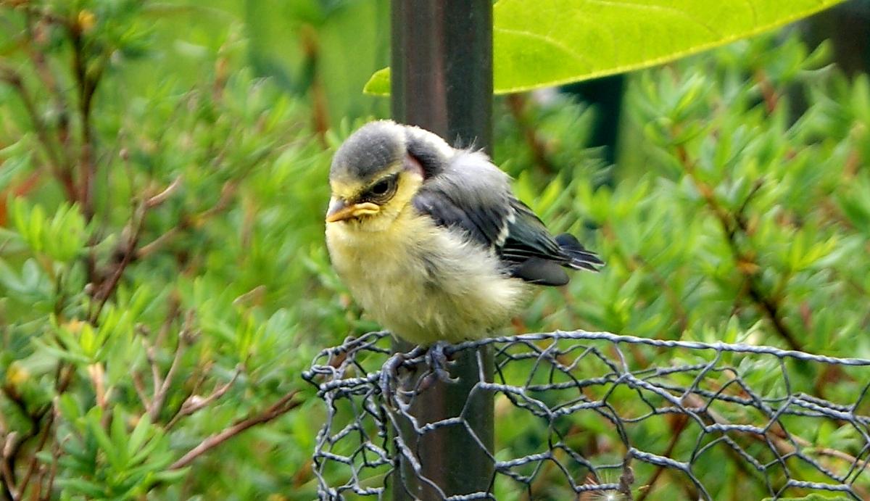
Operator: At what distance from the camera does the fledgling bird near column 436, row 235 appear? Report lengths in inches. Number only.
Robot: 18.0
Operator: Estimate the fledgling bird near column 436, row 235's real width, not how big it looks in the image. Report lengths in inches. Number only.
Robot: 2.1
